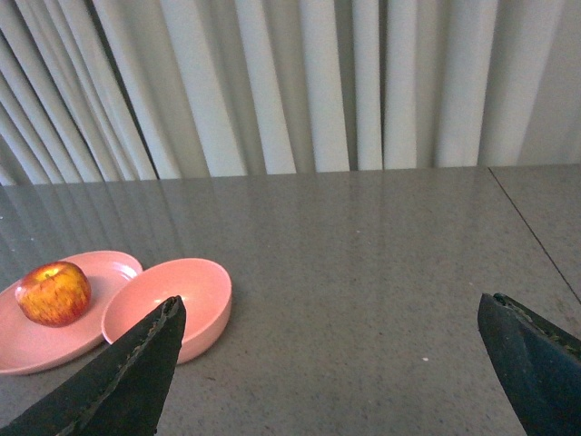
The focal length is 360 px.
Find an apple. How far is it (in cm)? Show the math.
Pixel: (54, 292)
Opposite edges: (37, 268), (72, 320)
Size in pixels = √((72 − 37)² + (320 − 268)²) = 63 px
Real size ≈ 7.2 cm
Depth = focal length × real size / size in pixels = 360 × 7.2 / 63 = 41.1 cm
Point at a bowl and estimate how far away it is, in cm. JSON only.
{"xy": [201, 302], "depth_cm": 42.4}
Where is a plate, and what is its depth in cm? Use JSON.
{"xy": [27, 355], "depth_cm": 39.7}
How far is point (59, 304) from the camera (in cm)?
40.0
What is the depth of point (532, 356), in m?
0.08
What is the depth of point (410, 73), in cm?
59.1
